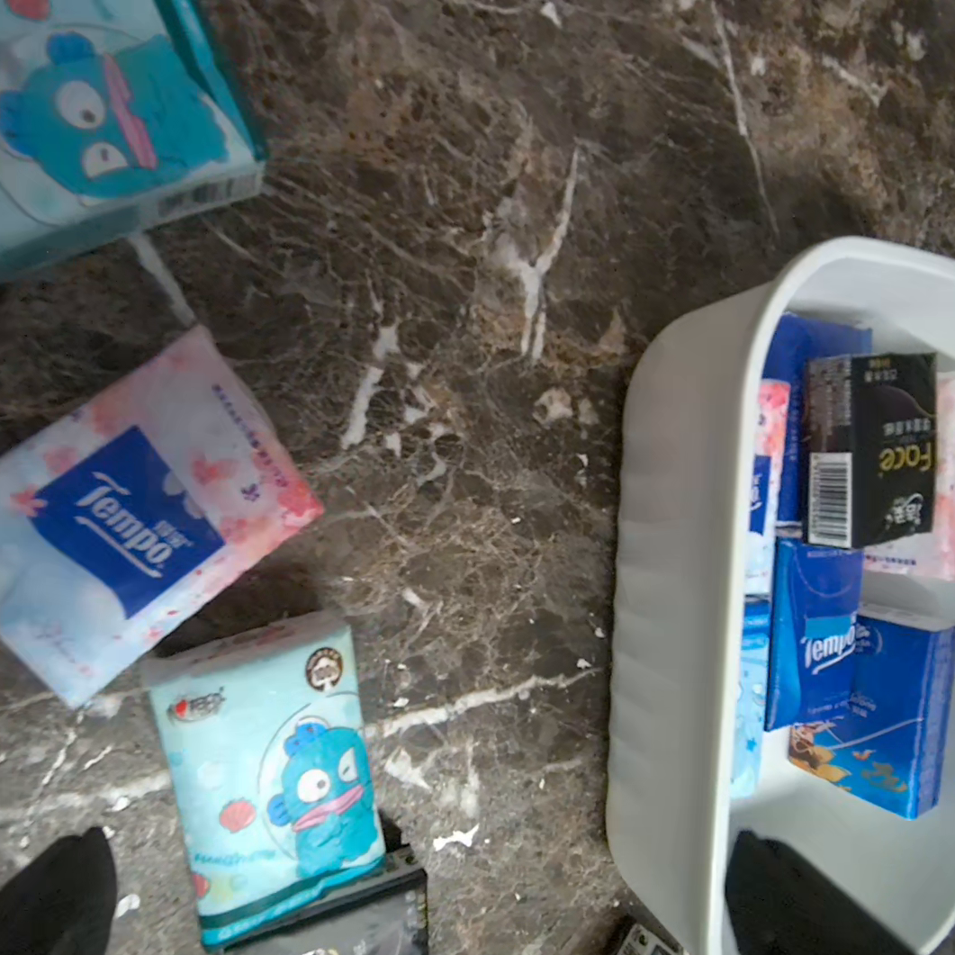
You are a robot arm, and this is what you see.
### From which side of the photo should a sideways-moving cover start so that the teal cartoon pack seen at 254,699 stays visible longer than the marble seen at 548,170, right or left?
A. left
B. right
B

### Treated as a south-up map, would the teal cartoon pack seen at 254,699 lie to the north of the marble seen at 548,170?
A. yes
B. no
A

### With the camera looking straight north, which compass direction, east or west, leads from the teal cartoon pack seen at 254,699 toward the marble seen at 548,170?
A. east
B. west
A

